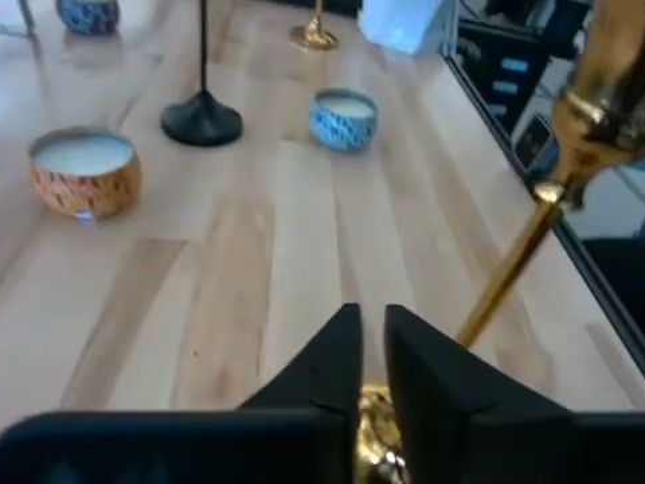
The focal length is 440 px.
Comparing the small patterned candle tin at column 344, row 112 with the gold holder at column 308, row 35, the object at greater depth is the gold holder.
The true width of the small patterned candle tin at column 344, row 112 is 0.06 m.
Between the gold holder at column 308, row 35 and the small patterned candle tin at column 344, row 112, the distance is 0.26 m.
